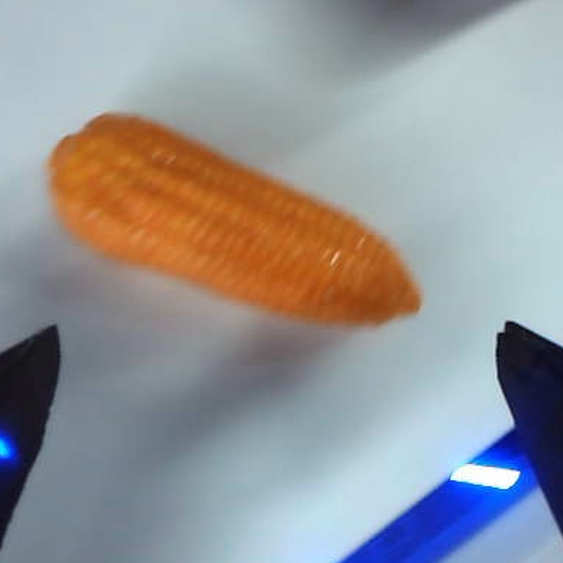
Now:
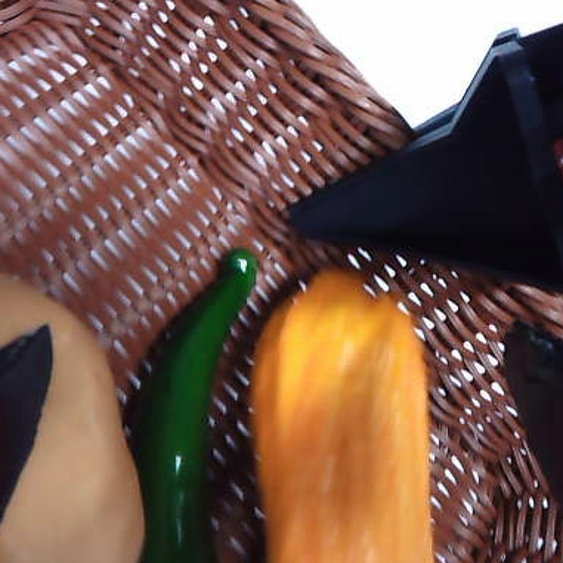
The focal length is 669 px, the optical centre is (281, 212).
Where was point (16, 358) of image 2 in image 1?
on the gripper
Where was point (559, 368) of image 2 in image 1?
on the gripper
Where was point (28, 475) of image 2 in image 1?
on the gripper
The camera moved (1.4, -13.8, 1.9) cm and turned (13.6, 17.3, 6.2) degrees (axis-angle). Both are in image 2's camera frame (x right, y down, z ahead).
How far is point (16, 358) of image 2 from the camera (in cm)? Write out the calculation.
Match in image 1: it moves with the camera, so can't triangulate
Depth by eye ≈ 10.3 cm
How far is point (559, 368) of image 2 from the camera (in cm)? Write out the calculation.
Match in image 1: it moves with the camera, so can't triangulate
Depth by eye ≈ 10.2 cm
